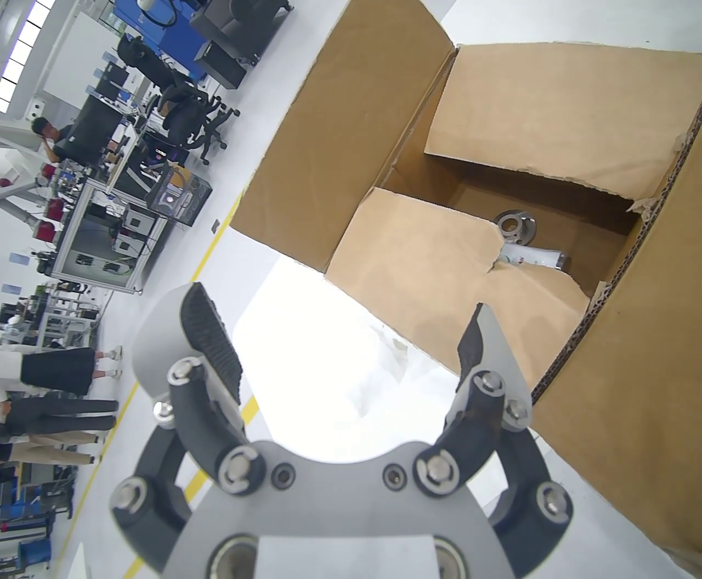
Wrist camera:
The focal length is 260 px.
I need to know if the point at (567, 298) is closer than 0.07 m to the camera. no
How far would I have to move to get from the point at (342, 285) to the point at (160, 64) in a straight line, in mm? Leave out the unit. 3506
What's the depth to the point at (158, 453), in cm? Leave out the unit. 7.4
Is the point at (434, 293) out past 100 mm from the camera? yes
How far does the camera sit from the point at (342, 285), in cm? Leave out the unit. 30.7
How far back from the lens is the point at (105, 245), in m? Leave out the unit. 2.838
